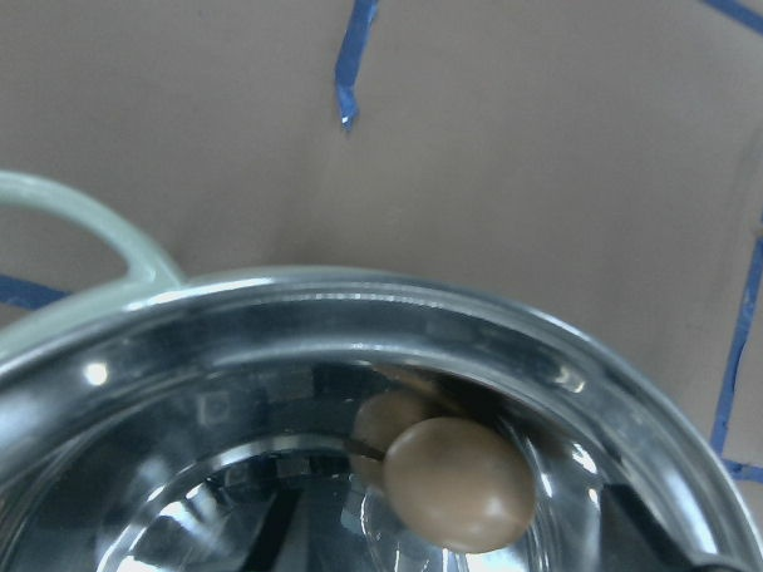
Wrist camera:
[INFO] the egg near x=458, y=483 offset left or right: right: 0.4 centimetres
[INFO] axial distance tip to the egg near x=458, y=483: 2.4 centimetres
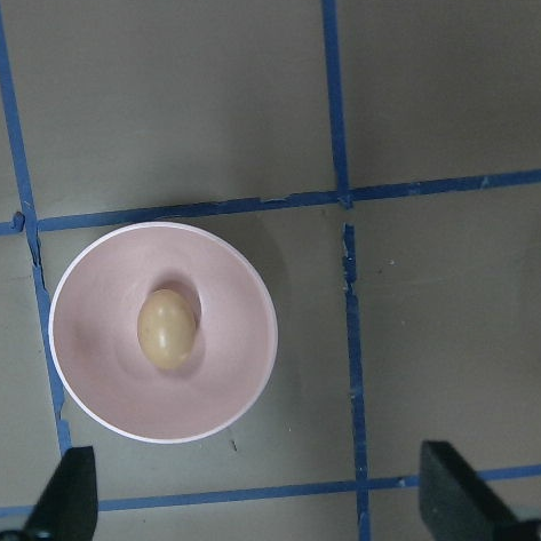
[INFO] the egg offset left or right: left: 4.6 centimetres
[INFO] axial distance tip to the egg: 21.7 centimetres
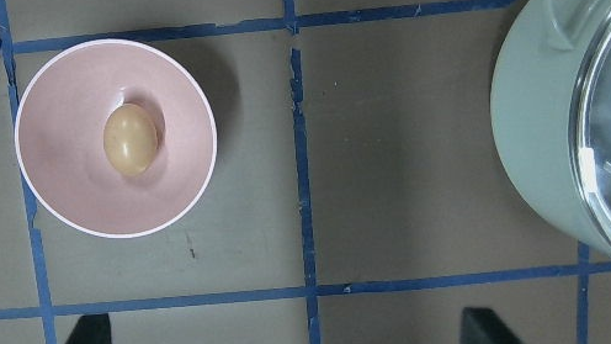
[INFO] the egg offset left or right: left: 9.9 centimetres
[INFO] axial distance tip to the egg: 29.5 centimetres
